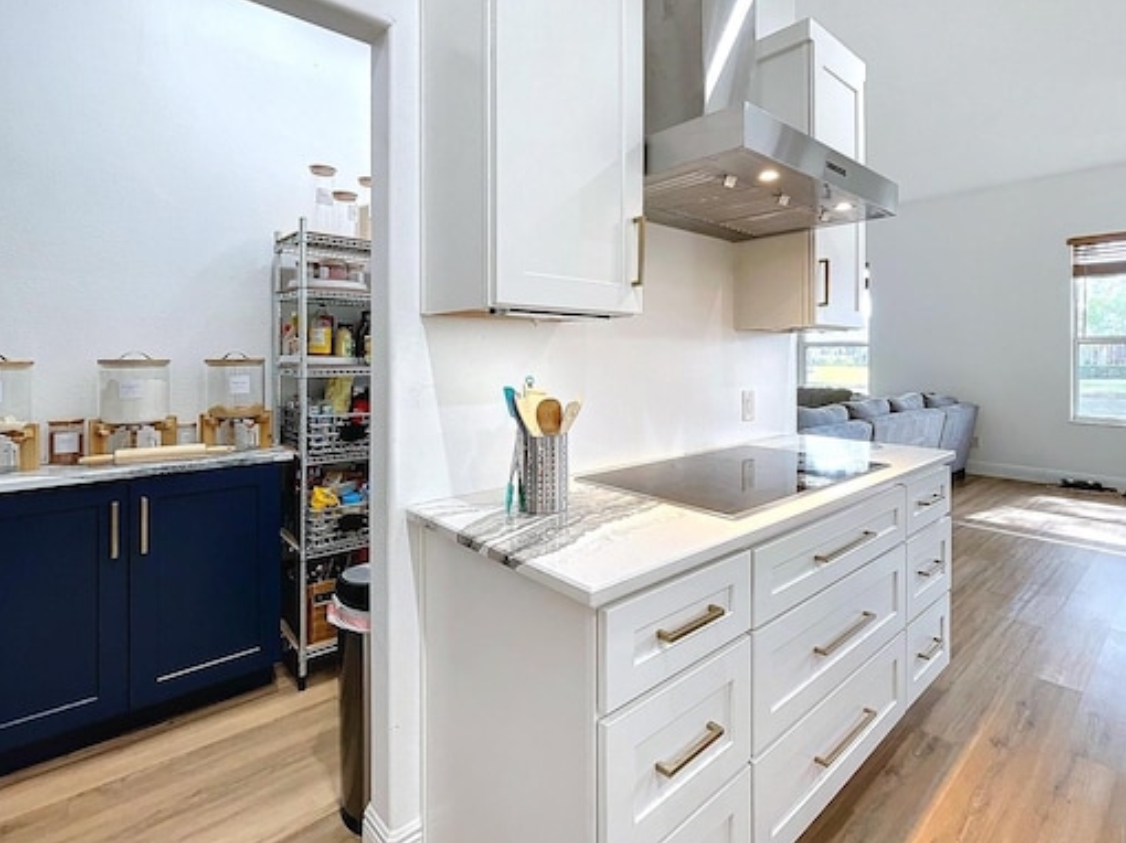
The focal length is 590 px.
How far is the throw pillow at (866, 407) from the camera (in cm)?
444.3
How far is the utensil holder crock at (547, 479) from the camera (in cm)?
135.3
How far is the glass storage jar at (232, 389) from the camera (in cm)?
245.5
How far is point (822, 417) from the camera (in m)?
4.03
